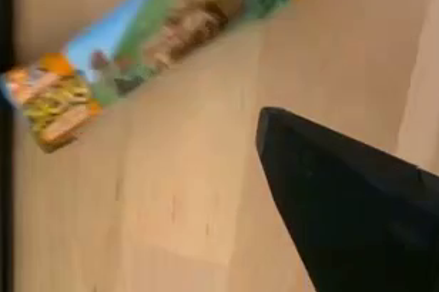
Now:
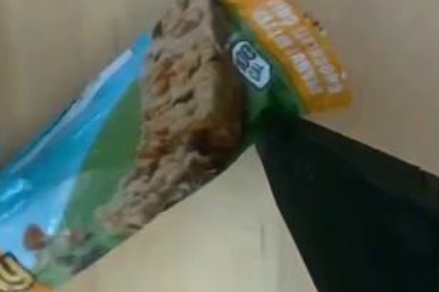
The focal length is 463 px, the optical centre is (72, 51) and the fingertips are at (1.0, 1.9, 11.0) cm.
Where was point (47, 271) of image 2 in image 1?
[101, 89]
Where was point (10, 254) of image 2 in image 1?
[79, 71]
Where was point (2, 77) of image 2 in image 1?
out of view
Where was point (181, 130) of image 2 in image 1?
out of view
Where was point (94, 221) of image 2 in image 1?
[138, 53]
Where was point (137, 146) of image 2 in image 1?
[171, 3]
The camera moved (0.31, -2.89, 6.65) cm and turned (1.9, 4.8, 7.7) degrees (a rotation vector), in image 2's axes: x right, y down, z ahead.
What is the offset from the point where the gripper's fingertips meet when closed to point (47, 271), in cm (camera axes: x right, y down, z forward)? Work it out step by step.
Same point in image 1: (101, 89)
Lens distortion: small
Without the rotation = (101, 89) rotated by (-1.9, -4.8, -7.7) degrees = (68, 103)
Parallax in y = 103 - 271 = -168 px
Pixels from centre = 103 - 51 = 52 px
Depth = (focal length × move down - pixels from centre × move ahead) / parallax = (463 × (-2.89) - 52 × 6.65) / (-168) = (-1338.07 - 345.8) / (-168) = -1683.87 / (-168) = 10.0 cm
Right of the camera = (x - centre x) × depth / focal length = (47 - 72) × 10.0 / 463 = -0.5 cm
Down from the camera = (y - centre y) × depth / focal length = (271 - 51) × 10.0 / 463 = 4.8 cm
From the fingertips = (right, down, depth) - fingertips = (-0.5, 4.8, 10.0) - (1.0, 1.9, 11.0) = (-1.5, 2.9, -1.0) cm
Would closing now pinch that exact spot? no
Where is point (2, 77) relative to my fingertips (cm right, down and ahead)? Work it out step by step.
Same point in image 1: out of view, so can't triangulate
Depth ≈ 11.8 cm
Right of the camera = (x - centre x) × depth / focal length = (2 - 72) × 11.8 / 463 = -1.8 cm
Down from the camera = (y - centre y) × depth / focal length = (77 - 51) × 11.8 / 463 = 0.7 cm
From the fingertips = (right, down, depth) - fingertips = (-1.8, 0.7, 11.8) - (1.0, 1.9, 11.0) = (-2.8, -1.2, 0.8) cm
Would closing now pinch that exact spot? maybe
